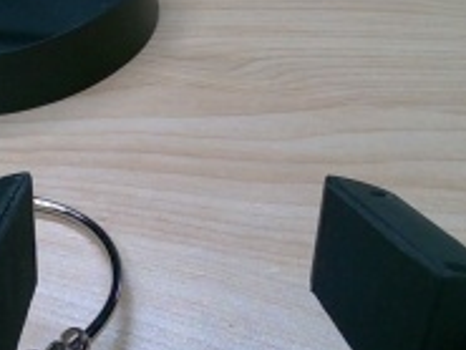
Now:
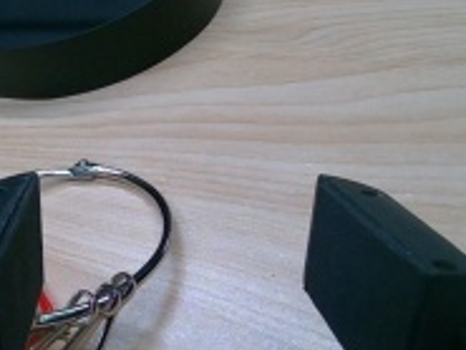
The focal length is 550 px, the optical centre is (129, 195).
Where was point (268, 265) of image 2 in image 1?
[225, 314]
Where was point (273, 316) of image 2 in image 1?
out of view
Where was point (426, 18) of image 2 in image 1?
[359, 58]
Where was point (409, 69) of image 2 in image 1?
[347, 109]
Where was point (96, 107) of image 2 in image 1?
[28, 129]
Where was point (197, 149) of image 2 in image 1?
[141, 183]
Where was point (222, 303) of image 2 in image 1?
out of view
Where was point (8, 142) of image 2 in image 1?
out of view
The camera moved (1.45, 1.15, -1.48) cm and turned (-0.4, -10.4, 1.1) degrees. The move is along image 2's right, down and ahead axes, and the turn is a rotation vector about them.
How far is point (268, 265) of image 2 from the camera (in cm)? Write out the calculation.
Match in image 1: (225, 314)
Lens distortion: small
With the camera's turn undone = (225, 314) rotated by (0.4, 10.4, -1.1) degrees = (335, 313)
Disparity in x = 335 - 268 = 67 px
Pixels from centre = 335 - 129 = 206 px
Depth = (focal length * move right - pixels from centre * move ahead) / disparity = (550 * 1.45 - 206 * (-1.48)) / 67 = (797.5 - (-304.88)) / 67 = 1102.38 / 67 = 16.5 cm
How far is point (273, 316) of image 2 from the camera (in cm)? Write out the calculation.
Match in image 1: out of view, so can't triangulate
Estimated depth ~ 15.6 cm
